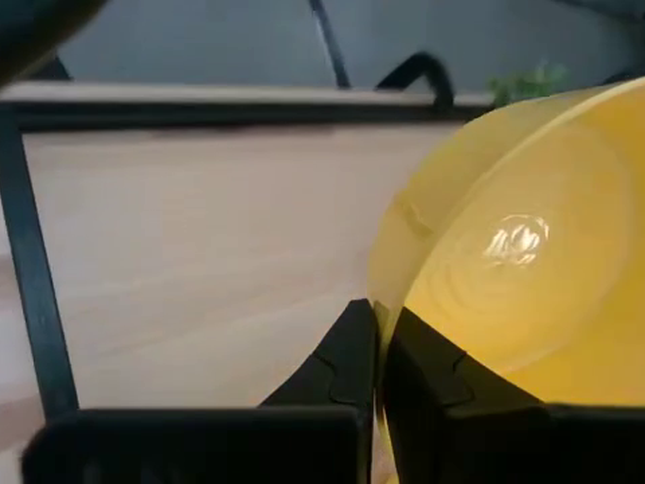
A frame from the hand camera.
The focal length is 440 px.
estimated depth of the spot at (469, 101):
605 mm
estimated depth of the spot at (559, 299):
146 mm
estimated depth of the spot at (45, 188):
207 mm
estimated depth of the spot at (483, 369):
69 mm
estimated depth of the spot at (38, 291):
193 mm
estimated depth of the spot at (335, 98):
489 mm
